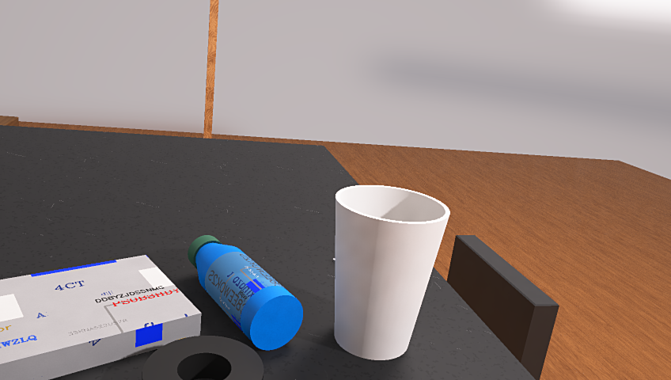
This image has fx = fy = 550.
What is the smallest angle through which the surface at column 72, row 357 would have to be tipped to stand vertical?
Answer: 0 deg
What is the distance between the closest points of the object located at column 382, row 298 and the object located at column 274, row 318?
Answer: 2.5cm
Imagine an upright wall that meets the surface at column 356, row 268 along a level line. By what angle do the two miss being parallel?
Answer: 6 deg
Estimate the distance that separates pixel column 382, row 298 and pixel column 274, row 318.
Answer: 7.7cm
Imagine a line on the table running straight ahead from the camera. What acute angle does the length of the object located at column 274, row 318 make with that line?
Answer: 38 deg
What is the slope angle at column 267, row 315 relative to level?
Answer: 90 deg
